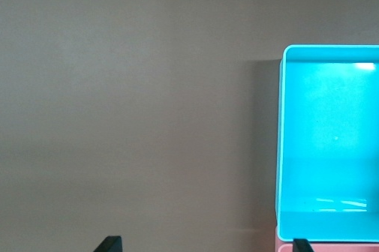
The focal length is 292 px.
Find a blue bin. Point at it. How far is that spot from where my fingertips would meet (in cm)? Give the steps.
Where the fingertips would meet: pixel (210, 244), depth: about 16.4 cm
Blue bin: pixel (355, 145), depth: about 55.6 cm
Ahead = object depth - fingertip depth = 55.6 - 16.4 = 39.2 cm
Right of the fingertips: about 25.3 cm
Down from the fingertips: about -4.8 cm
Total distance = sqrt(ahead^2 + right^2 + down^2) = sqrt(39.2^2 + 25.3^2 + (-4.8)^2) = 46.9 cm
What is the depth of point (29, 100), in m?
0.56
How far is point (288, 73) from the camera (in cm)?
53.9
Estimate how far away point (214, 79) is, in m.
0.55
